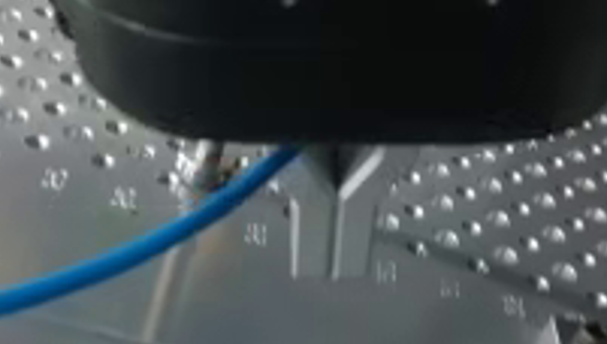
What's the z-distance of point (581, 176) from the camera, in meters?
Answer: 0.355 meters
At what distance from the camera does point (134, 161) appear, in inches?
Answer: 10.8 inches
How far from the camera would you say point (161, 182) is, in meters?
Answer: 0.272 meters
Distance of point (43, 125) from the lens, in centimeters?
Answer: 27.6 centimeters
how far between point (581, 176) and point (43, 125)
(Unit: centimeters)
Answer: 20.1 centimeters
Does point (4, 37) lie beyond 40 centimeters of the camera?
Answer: no
